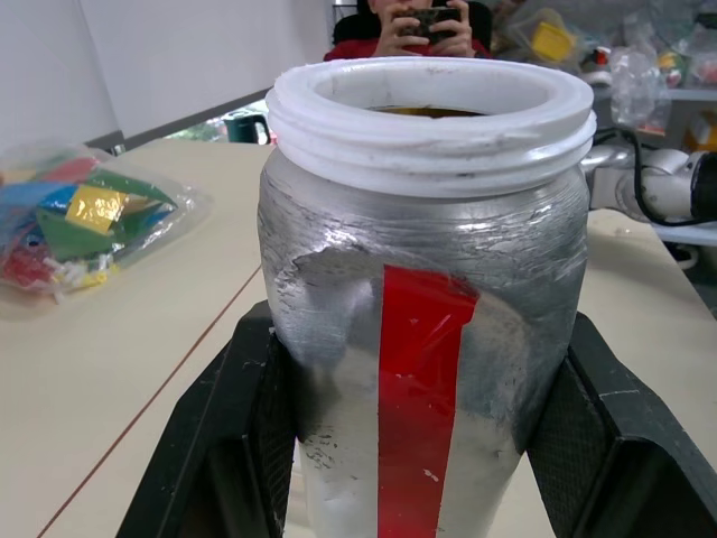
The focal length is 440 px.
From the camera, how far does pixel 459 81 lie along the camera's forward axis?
7.5cm

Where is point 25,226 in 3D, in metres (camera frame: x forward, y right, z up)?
(0.361, -0.275, 0.036)

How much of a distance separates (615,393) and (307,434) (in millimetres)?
49

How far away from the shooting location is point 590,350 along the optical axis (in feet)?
0.23

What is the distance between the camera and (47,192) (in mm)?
374

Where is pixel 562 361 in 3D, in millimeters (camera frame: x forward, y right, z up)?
(69, 32, -14)

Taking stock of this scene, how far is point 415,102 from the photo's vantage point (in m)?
0.08

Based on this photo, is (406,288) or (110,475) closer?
(406,288)

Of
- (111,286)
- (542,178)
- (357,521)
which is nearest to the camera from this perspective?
(542,178)

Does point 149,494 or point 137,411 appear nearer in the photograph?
point 149,494

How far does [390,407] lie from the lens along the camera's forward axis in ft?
0.21

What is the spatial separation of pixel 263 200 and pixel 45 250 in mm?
387

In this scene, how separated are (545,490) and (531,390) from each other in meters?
0.02

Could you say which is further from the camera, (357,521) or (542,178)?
(357,521)

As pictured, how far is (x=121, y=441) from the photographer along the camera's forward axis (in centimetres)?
24.8

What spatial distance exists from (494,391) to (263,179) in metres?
0.04

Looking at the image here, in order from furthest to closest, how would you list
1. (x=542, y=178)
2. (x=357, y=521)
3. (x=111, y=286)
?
(x=111, y=286) → (x=357, y=521) → (x=542, y=178)

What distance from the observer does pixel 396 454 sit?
70 mm

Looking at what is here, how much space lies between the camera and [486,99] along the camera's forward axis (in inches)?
2.92

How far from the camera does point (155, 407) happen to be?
266 millimetres

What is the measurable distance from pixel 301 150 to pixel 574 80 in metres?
0.04

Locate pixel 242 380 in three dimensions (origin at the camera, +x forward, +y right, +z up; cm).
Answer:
(6.5, -1.7, -1.6)

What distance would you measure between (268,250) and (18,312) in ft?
1.28
